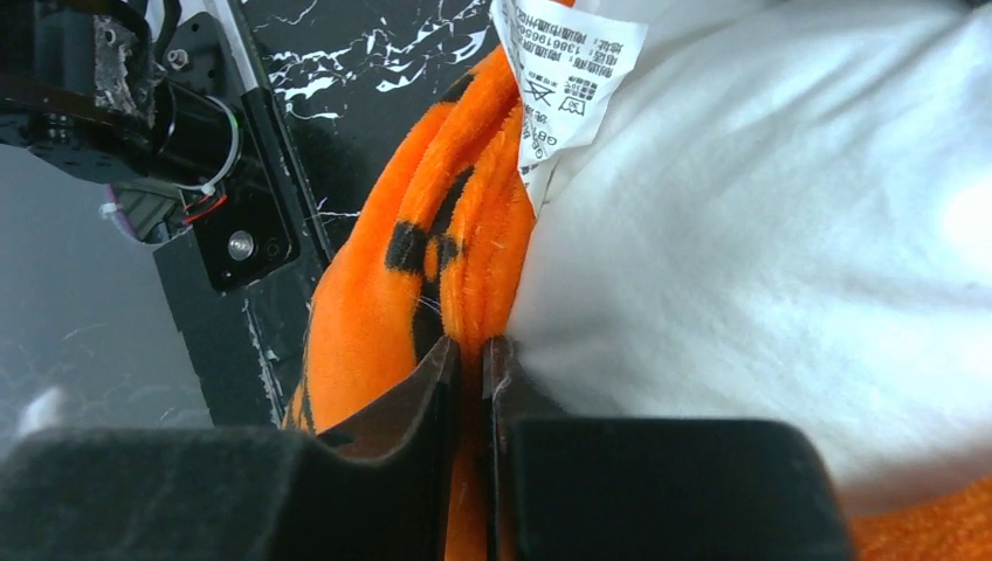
Q1. Leave the rightmost of the two items and take the other. Which one gets taken, the orange plush at (418, 283) or the white fabric tag at (573, 49)?
A1. the orange plush

Q2. Would pulling the orange plush at (418, 283) toward the white fabric tag at (573, 49) mean dragging it to the left in the image?
A2. no

